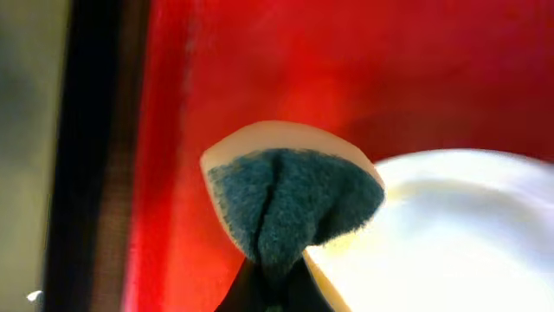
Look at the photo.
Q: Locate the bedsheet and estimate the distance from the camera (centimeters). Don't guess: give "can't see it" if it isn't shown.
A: can't see it
